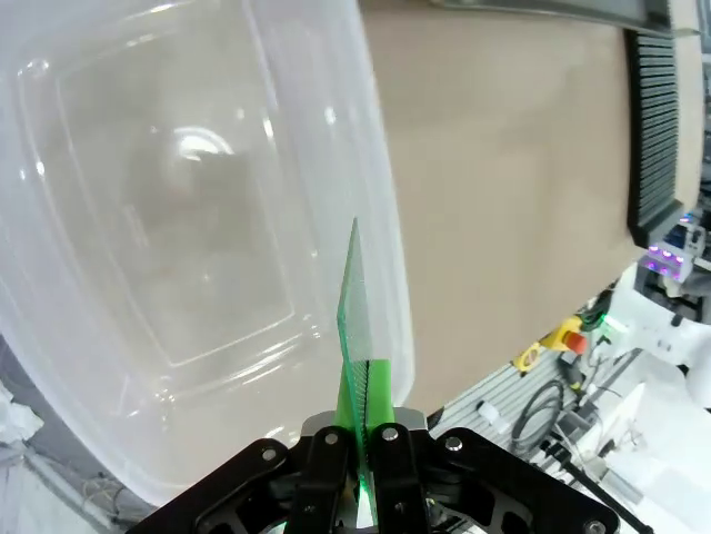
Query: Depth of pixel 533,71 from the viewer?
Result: It's about 35.5 centimetres away.
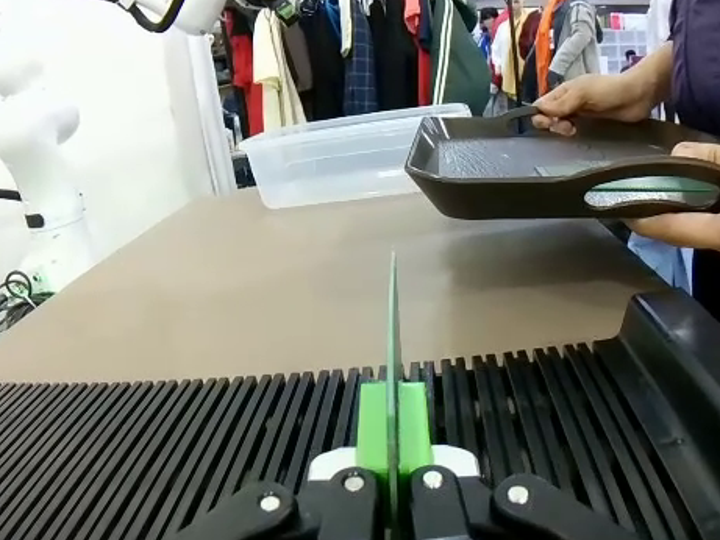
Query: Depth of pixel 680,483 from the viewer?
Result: It's about 17.0 centimetres away.
